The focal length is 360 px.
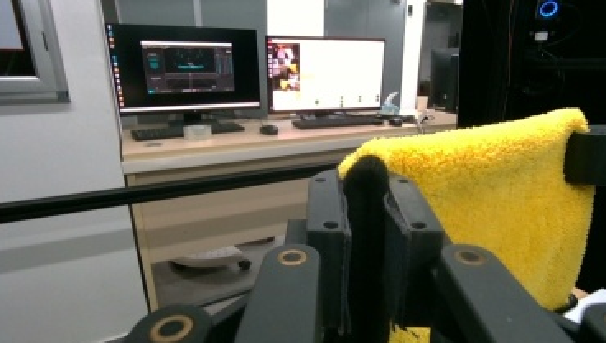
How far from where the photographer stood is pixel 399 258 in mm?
75

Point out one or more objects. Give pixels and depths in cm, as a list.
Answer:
- light wooden desk (244, 145): 133.9 cm
- white wall panel (45, 150): 106.3 cm
- mouse (269, 129): 150.8 cm

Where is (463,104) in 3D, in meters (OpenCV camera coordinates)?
(0.646, -0.268, 1.408)

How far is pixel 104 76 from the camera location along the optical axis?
1.085 meters

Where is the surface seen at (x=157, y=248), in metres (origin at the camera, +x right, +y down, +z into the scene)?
(-0.529, 0.280, 1.321)

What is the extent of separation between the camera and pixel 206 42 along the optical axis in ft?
5.164

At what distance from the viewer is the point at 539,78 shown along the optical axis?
136.6 centimetres

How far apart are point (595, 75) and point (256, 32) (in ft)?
4.444

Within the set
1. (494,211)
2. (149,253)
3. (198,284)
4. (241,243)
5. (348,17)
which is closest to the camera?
(494,211)

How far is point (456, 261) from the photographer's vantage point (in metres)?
0.066

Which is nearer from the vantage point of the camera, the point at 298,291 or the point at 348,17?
the point at 298,291

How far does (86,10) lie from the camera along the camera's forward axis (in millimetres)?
1029

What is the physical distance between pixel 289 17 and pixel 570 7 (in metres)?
3.498

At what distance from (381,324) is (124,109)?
1626 millimetres

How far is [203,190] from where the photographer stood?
0.986 metres

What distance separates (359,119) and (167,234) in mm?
1024

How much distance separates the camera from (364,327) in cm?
9.1

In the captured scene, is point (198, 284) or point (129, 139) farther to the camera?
point (198, 284)
